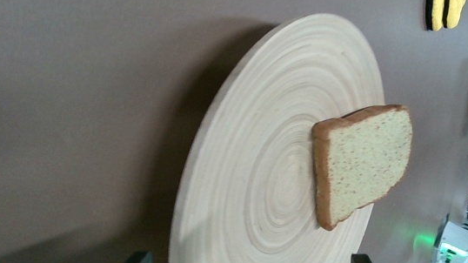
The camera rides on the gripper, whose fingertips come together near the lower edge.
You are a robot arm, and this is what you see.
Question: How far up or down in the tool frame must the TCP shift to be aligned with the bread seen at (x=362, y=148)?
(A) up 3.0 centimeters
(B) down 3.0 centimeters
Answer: (A)

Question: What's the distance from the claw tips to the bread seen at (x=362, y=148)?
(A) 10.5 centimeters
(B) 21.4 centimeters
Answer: (B)

